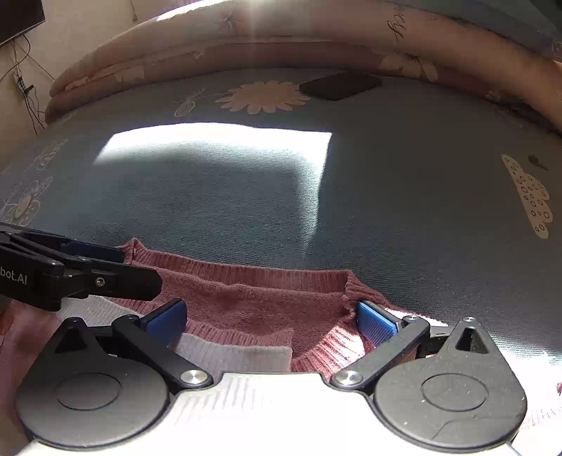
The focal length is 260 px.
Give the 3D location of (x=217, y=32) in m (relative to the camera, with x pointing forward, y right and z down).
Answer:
(0.425, -0.121, -0.455)

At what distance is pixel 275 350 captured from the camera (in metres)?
0.120

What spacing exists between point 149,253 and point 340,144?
0.210 m

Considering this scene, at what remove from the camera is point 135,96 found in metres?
0.519

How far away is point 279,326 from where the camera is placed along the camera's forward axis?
14.2 centimetres

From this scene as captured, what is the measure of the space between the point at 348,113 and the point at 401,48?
23.7 centimetres

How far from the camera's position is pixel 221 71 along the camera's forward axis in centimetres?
51.1

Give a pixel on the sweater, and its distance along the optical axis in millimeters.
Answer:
(245, 291), 157 millimeters

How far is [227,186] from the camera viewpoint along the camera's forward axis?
23.1 centimetres

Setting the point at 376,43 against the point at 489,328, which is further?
the point at 376,43

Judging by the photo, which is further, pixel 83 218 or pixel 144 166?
pixel 144 166

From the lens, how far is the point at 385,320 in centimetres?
10.1

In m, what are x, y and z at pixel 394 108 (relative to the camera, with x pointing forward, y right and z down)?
(0.303, 0.169, -0.185)

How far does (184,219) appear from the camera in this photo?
211 millimetres

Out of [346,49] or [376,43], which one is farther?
[346,49]

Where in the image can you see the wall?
(76,29)

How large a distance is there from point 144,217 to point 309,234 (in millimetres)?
151

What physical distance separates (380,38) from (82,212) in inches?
21.14

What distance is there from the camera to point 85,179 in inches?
11.54
